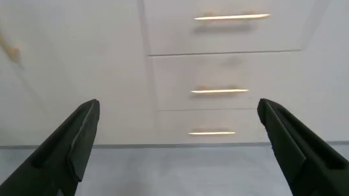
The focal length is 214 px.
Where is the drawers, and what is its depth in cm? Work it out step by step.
Pixel: (230, 38)
Opposite edges: (146, 23), (312, 23)
Span in the image = 312 − 146 = 166 px
Physical span ≈ 41.2 cm
Depth = focal length × physical span ÷ span in the image = 214 × 41.2 ÷ 166 = 53.1 cm
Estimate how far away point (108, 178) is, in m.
0.922
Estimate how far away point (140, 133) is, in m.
0.864
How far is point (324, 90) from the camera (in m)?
0.711
